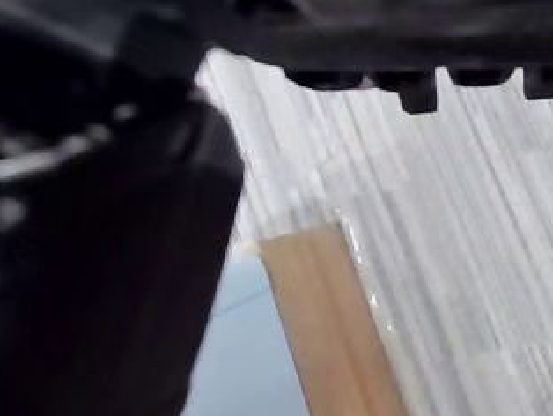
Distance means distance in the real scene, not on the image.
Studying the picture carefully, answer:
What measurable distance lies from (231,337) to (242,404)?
128 mm

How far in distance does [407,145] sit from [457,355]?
43.4cm

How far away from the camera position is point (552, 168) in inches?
29.45

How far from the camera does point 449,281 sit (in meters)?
0.996

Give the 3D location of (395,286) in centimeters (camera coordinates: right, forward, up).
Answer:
(25.9, 114.3, -17.5)

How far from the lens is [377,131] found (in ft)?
3.450

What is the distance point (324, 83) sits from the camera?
96 mm

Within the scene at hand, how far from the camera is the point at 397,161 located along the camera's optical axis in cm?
103.0

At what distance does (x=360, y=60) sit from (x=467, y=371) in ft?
3.536

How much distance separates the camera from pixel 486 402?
996mm

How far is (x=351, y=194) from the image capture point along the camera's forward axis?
118.7cm

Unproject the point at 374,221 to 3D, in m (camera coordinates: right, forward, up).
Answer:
(0.212, 1.142, -0.032)

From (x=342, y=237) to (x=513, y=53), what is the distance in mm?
1227

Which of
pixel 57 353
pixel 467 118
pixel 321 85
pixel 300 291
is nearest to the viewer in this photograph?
pixel 57 353

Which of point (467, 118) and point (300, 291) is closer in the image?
point (467, 118)

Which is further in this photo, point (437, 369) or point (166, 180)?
point (437, 369)

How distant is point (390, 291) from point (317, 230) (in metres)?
0.223

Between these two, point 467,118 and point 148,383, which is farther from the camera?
point 467,118

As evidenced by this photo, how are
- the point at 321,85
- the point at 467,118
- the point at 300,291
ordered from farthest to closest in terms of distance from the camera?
the point at 300,291 > the point at 467,118 > the point at 321,85

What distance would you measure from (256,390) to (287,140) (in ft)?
1.912

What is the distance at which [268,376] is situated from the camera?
1131mm

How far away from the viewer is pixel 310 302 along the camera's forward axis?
1.217 m

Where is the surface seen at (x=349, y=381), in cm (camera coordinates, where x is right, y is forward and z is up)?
(16.7, 121.2, -39.6)
